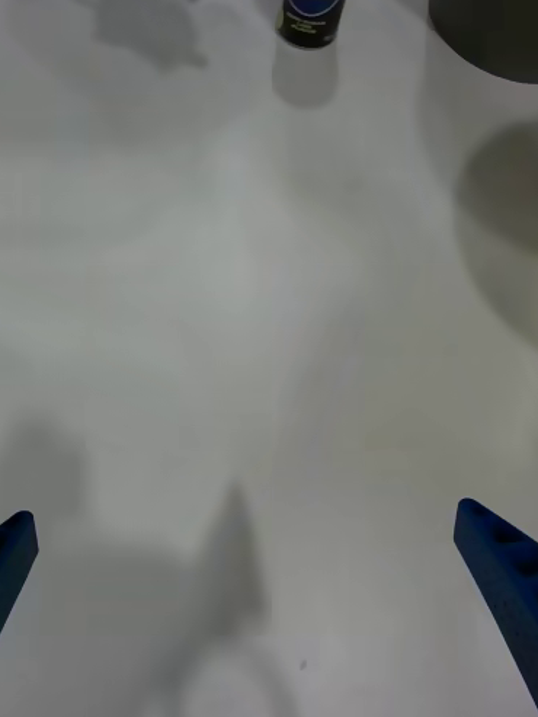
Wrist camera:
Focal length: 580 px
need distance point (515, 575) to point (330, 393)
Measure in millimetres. 236 mm
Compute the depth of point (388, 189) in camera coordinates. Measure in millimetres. 421 mm
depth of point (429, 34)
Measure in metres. 0.504 m
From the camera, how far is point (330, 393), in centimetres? 35.0 cm
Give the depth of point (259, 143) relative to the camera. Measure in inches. 16.5 in
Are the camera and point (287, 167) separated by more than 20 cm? yep
